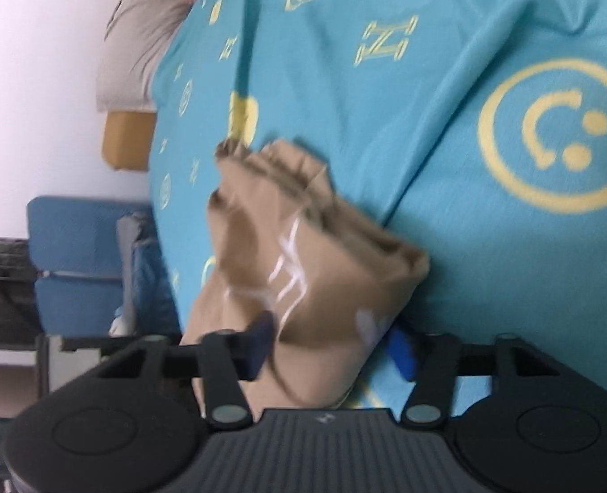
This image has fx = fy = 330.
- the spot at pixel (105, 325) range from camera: 141.4 centimetres.
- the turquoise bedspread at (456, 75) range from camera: 12.9 centimetres.
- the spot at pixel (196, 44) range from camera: 61.6 centimetres.
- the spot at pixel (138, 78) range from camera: 79.2 centimetres.
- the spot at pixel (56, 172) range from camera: 102.3 centimetres.
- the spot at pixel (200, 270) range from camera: 44.3 centimetres.
